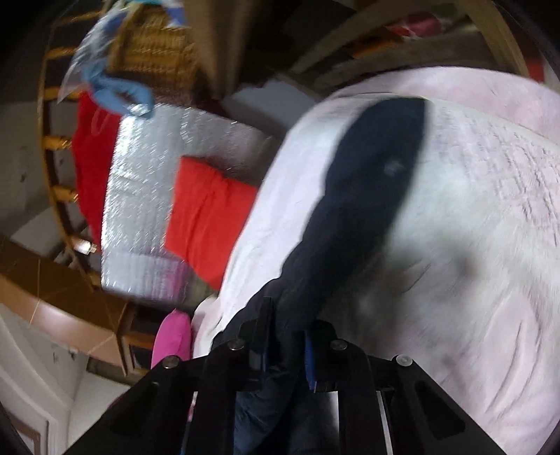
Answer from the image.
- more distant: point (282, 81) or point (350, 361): point (282, 81)
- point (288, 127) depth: 77.6 cm
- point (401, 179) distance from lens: 13.6 cm
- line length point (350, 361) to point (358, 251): 8.8 cm
